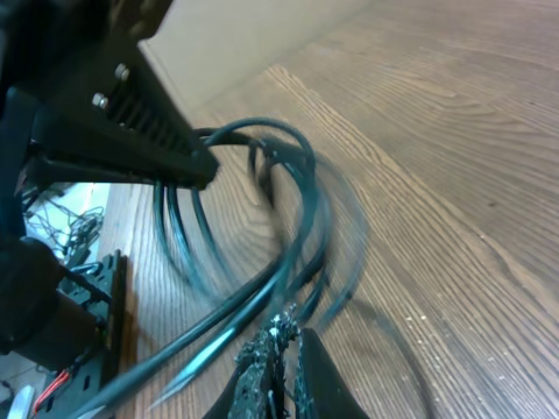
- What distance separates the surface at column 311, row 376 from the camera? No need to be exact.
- 7 cm.
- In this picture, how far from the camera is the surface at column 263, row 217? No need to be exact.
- 46 cm.
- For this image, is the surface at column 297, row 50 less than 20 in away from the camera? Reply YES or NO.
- NO.
